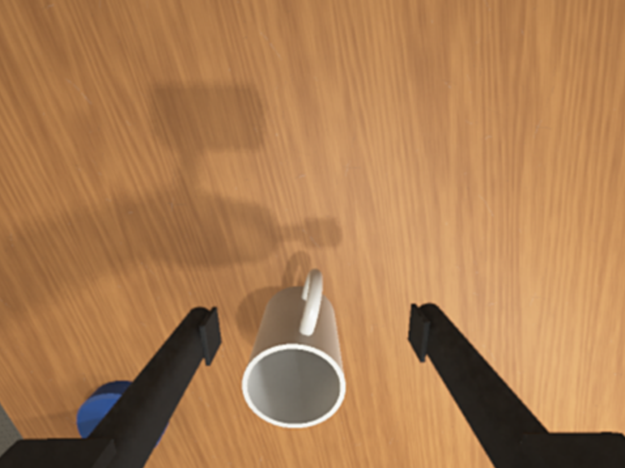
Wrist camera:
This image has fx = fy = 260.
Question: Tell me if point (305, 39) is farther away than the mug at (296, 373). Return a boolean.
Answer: False

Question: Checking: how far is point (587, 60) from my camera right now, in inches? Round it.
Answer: 8 inches.

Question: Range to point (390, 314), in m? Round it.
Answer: 0.26 meters.

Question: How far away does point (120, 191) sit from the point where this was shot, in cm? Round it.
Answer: 22 centimeters.

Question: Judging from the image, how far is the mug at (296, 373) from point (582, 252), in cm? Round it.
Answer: 29 centimeters.

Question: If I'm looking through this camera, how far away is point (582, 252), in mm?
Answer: 241 millimeters.

